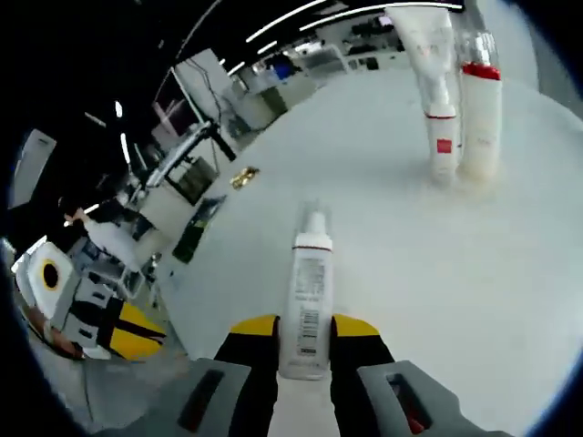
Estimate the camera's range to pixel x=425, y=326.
roughly 10.5 cm

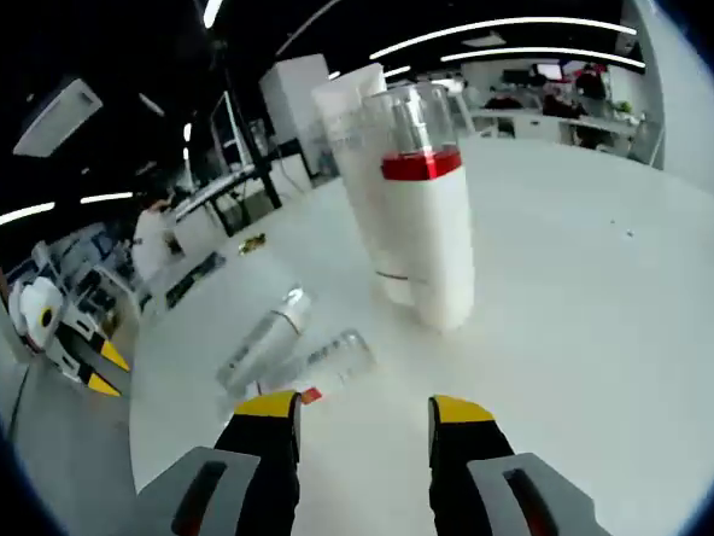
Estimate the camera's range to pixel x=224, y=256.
roughly 48.4 cm

